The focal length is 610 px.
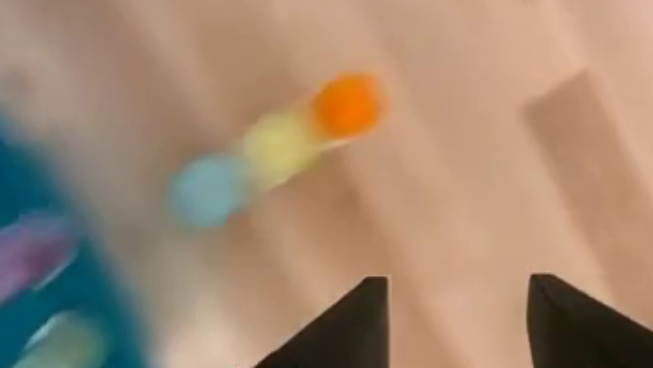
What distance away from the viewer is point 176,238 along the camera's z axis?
0.270m

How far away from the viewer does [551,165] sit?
0.975ft

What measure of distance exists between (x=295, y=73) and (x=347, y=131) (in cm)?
6.7

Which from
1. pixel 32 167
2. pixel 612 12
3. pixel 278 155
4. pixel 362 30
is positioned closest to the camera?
pixel 278 155

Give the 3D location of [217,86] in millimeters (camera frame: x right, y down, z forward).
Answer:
(-46, -42, 271)

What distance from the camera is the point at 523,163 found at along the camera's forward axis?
295mm

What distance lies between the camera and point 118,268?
0.873 feet

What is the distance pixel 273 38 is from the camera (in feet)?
0.899

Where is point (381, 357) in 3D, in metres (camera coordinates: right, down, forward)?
(0.008, 0.026, 0.090)

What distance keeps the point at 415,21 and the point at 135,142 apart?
0.136m

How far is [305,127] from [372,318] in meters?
0.138

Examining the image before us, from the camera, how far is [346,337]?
0.079m

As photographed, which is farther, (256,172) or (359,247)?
(359,247)

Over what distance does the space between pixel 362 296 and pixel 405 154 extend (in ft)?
0.636

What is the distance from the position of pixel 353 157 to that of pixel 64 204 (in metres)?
0.122

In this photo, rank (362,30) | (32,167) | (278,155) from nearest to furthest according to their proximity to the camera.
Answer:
(278,155)
(32,167)
(362,30)

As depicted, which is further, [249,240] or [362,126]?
[249,240]

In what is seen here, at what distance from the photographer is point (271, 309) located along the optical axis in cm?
27.7

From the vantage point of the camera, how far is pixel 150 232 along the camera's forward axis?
0.268 meters

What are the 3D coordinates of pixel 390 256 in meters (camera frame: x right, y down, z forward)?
(0.031, 0.034, 0.285)

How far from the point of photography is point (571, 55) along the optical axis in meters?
0.297

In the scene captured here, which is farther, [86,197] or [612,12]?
[612,12]

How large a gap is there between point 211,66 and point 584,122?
0.608 feet
